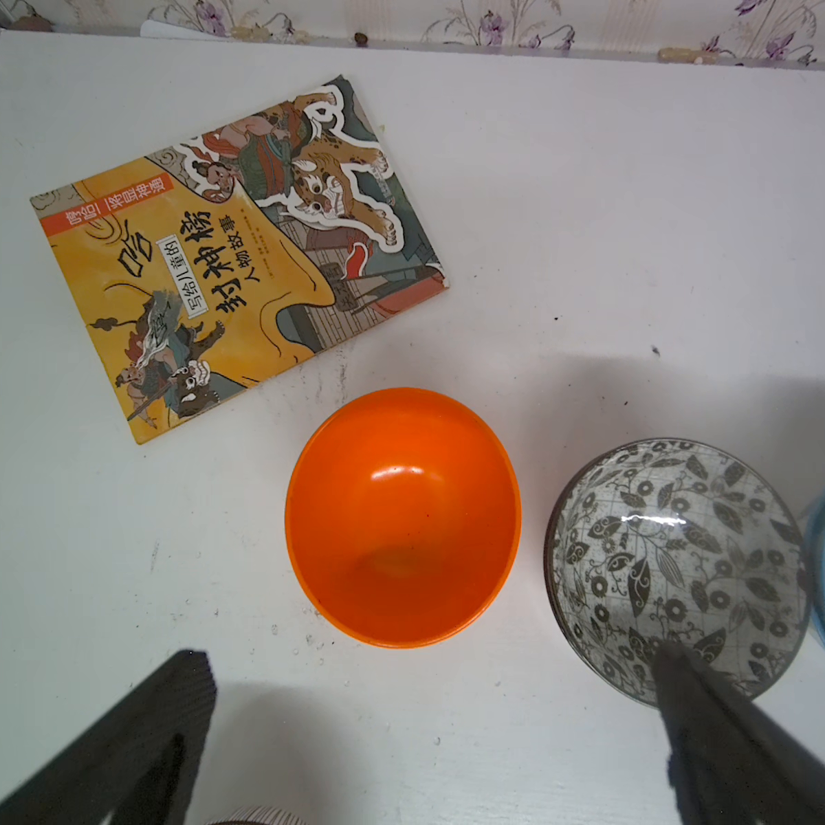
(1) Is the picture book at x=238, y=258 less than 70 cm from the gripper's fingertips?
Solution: yep
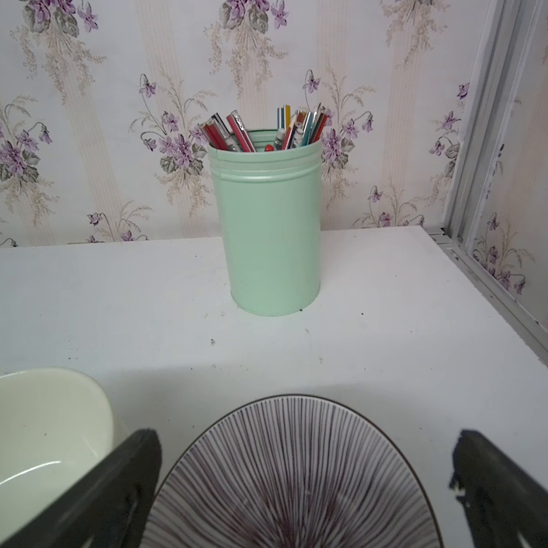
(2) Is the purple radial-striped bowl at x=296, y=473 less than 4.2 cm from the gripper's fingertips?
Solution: nope
